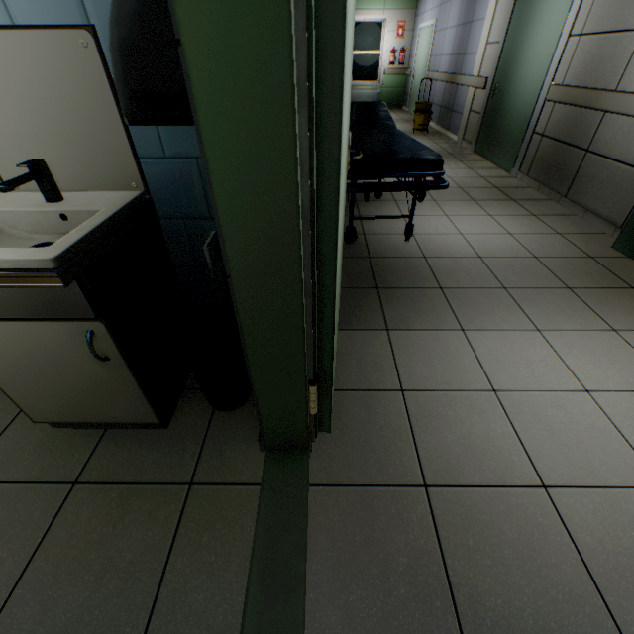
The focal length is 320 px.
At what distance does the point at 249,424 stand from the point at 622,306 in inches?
107

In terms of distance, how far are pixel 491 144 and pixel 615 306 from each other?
4355 millimetres

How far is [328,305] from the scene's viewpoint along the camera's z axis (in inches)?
40.7

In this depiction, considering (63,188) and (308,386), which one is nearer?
(308,386)

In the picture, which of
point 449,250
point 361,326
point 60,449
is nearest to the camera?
point 60,449

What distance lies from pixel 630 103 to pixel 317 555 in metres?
4.49

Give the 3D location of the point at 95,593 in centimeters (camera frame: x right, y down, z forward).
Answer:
(-75, 94, 108)

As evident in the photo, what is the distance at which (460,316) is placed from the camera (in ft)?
7.31

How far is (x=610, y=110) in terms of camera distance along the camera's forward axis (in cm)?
317

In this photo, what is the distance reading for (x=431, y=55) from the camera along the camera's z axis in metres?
8.46

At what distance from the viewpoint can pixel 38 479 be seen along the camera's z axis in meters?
1.38

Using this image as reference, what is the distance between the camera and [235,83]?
60cm

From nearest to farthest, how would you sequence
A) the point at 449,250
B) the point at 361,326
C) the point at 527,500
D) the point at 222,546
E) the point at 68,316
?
1. the point at 68,316
2. the point at 222,546
3. the point at 527,500
4. the point at 361,326
5. the point at 449,250

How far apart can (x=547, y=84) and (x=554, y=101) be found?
0.36 m

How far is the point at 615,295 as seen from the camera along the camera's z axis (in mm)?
2410

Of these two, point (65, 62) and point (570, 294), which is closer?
point (65, 62)

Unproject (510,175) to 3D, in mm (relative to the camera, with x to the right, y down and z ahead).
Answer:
(2976, -2169, 4871)

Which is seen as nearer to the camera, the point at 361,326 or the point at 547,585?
the point at 547,585

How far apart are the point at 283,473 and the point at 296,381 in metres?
0.49

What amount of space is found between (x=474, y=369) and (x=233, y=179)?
1702 mm

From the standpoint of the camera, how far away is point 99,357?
3.74ft

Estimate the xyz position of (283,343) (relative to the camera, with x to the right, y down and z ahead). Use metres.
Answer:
(-0.11, 0.08, 1.03)

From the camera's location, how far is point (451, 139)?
23.3ft
